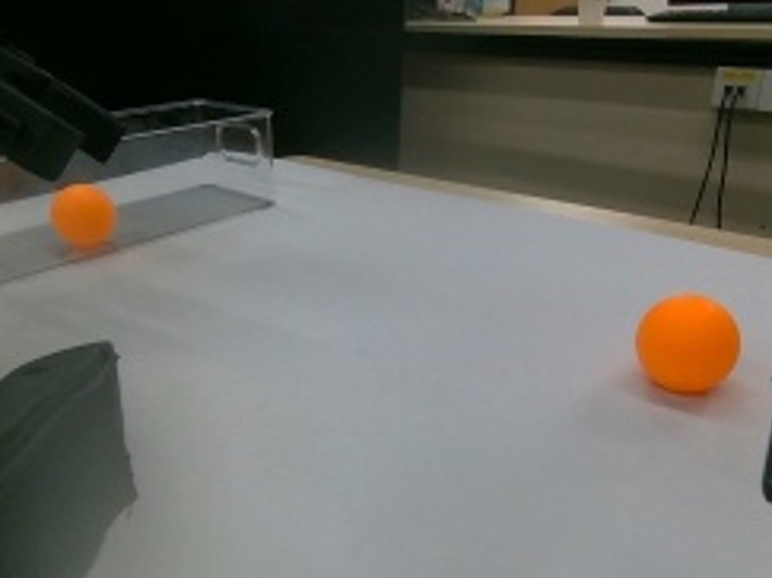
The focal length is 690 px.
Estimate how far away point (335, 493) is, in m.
0.236
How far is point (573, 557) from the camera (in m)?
0.206
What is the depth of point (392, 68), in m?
1.223
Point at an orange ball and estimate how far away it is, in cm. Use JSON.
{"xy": [687, 338], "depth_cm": 26.9}
